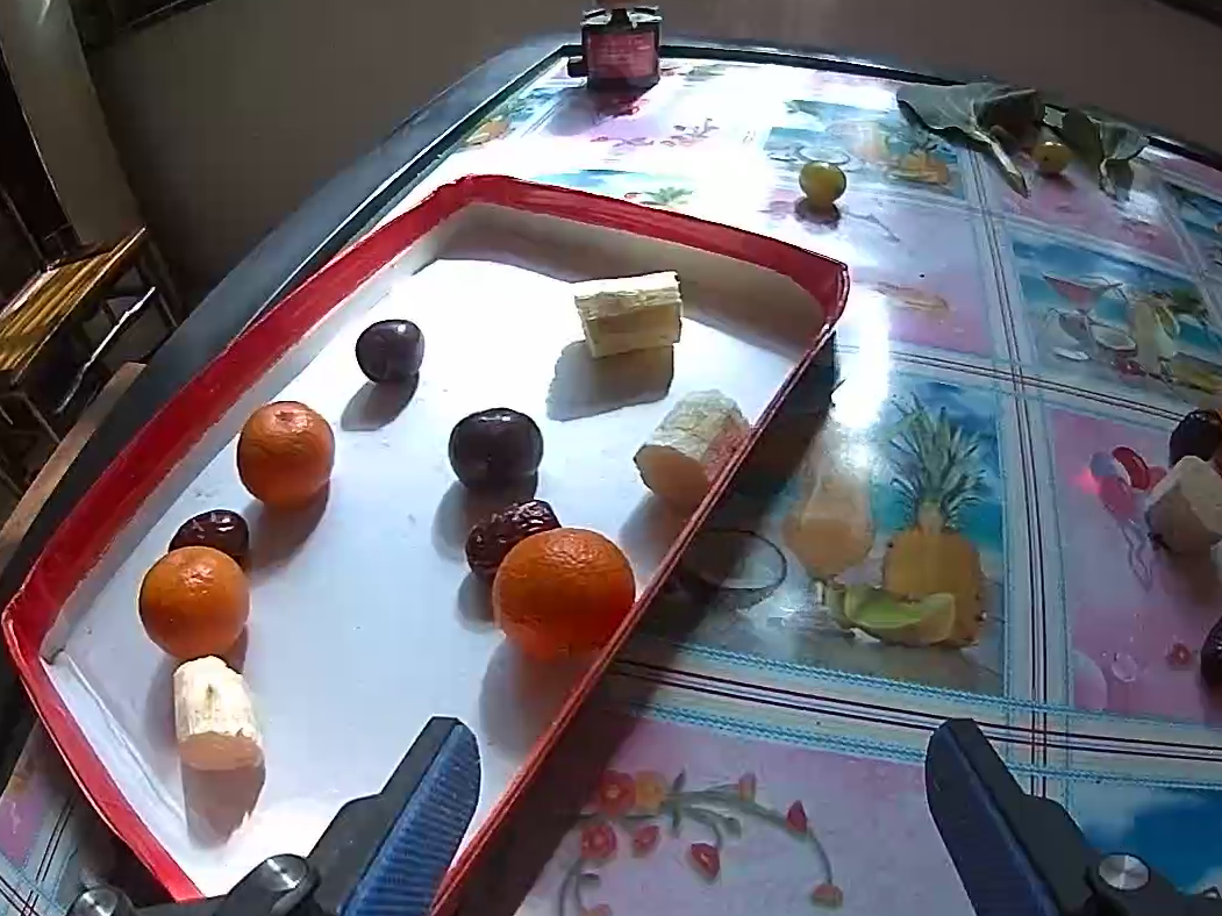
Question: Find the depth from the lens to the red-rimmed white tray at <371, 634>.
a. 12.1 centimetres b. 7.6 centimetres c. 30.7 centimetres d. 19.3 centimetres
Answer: d. 19.3 centimetres

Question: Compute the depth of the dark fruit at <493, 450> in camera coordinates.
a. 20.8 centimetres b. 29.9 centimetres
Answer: a. 20.8 centimetres

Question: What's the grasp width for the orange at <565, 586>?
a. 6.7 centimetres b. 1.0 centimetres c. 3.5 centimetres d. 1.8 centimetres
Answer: c. 3.5 centimetres

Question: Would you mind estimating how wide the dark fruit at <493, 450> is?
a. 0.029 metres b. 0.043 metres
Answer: a. 0.029 metres

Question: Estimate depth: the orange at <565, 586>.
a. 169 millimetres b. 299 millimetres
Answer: a. 169 millimetres

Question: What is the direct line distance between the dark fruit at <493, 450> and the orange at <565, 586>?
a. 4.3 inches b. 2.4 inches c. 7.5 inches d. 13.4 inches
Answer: b. 2.4 inches

